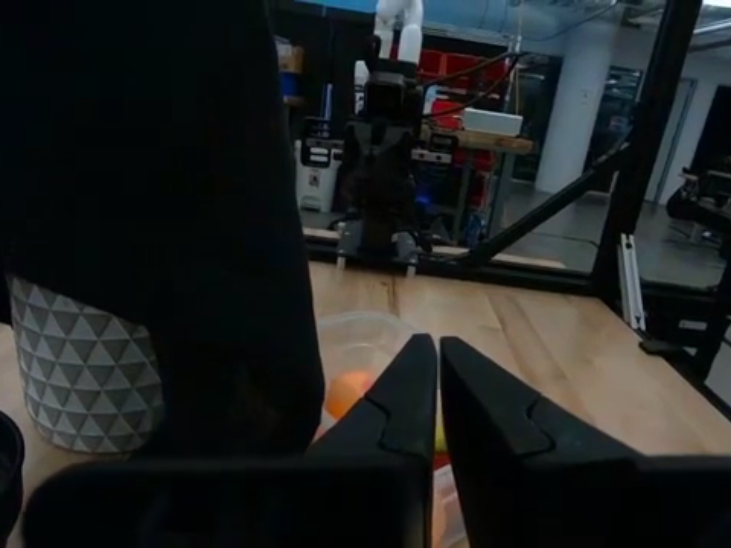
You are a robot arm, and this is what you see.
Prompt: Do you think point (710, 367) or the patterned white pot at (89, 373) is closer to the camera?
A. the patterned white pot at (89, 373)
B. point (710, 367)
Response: A

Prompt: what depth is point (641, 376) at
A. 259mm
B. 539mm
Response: B

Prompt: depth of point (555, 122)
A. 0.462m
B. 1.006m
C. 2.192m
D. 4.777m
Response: D

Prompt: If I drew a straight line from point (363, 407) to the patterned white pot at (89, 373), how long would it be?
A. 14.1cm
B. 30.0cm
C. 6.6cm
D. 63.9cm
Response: B

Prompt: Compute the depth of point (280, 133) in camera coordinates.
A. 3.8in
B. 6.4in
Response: B

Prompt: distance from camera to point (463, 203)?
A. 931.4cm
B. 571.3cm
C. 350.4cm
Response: C

